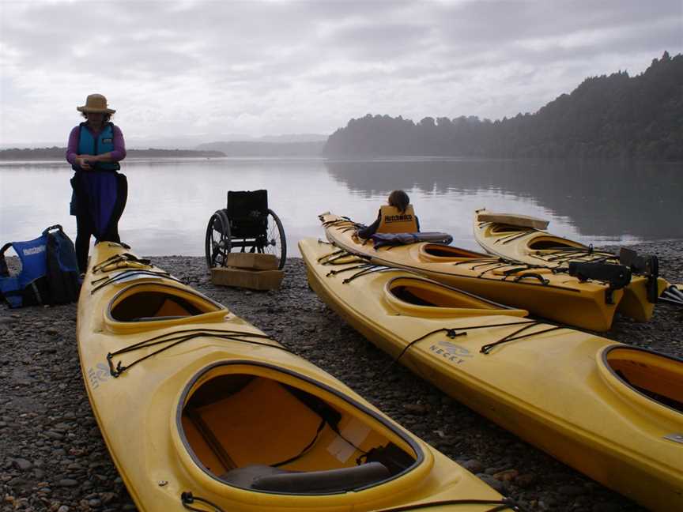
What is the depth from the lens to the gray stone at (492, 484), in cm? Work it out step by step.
Edges: (476, 474), (506, 494)
Physical size across the view ≈ 16.6 cm
Size in the image = √((506 − 476)² + (494 − 474)²) = 36 px
Focal length ≈ 570 px
Depth = focal length × physical size / size in the image = 570 × 16.6 / 36 = 262.8 cm
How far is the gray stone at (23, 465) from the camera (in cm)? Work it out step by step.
Edges: (11, 460), (32, 467)
Physical size across the view ≈ 10.3 cm
Size in the image = √((32 − 11)² + (467 − 460)²) = 22 px
Depth = focal length × physical size / size in the image = 570 × 10.3 / 22 = 266.9 cm
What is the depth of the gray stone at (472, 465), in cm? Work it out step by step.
Edges: (464, 460), (483, 471)
Physical size across the view ≈ 10.7 cm
Size in the image = √((483 − 464)² + (471 − 460)²) = 22 px
Depth = focal length × physical size / size in the image = 570 × 10.7 / 22 = 277.2 cm
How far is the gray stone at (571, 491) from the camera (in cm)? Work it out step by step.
Edges: (557, 491), (583, 491)
Physical size across the view ≈ 11.8 cm
Size in the image = 583 − 557 = 26 px
Depth = focal length × physical size / size in the image = 570 × 11.8 / 26 = 258.7 cm
